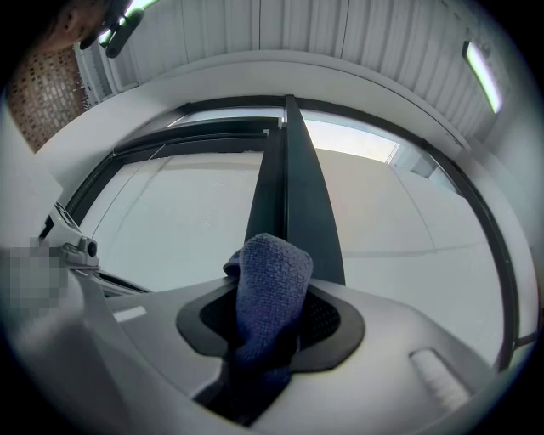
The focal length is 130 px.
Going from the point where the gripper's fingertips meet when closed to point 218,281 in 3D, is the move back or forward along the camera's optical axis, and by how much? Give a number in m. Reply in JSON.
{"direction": "back", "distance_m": 0.021}

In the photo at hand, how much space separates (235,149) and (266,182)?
0.289 metres

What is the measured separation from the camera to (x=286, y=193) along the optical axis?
17.6cm

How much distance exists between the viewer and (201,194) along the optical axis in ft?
0.981

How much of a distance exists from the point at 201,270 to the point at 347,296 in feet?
0.724

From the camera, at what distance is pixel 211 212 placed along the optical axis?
0.267 m

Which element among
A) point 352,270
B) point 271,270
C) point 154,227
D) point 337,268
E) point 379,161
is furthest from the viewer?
point 379,161

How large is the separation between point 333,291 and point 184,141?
20.56 inches

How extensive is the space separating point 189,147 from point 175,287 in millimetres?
432

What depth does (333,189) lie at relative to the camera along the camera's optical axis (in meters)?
0.317

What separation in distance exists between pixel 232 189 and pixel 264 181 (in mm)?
143

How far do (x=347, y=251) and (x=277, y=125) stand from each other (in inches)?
14.51

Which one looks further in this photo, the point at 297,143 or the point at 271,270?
the point at 297,143

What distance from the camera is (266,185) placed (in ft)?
0.621

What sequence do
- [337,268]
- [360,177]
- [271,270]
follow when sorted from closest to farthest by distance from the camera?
1. [271,270]
2. [337,268]
3. [360,177]

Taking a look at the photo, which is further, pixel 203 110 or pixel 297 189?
pixel 203 110

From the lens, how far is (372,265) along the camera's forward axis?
8.00 inches

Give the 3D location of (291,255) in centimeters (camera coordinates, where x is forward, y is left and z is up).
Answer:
(7.7, -1.2, -2.5)

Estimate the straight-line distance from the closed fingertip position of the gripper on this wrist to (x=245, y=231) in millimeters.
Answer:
145

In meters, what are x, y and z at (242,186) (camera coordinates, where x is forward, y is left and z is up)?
(0.316, 0.075, 0.071)

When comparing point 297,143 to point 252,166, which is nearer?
point 297,143

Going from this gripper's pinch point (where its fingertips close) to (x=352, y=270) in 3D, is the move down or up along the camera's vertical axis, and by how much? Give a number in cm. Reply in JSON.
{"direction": "down", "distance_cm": 4.8}

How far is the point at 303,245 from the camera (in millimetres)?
134

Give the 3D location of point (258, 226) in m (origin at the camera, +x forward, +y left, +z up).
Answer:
(0.150, 0.016, -0.014)

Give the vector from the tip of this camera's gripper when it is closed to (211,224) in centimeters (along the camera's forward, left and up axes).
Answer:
(14.4, 11.9, 3.2)

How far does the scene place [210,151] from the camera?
0.403 meters

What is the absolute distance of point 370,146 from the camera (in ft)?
2.140
